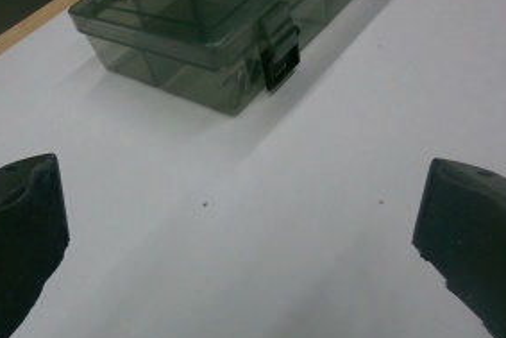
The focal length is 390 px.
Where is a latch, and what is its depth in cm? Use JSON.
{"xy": [279, 33], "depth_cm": 19.8}
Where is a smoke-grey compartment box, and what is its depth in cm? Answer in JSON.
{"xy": [202, 34], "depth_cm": 18.9}
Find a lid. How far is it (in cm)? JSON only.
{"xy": [127, 15], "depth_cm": 23.3}
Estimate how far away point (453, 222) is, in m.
0.08
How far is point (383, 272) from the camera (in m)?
0.14
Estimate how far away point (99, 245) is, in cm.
18.3
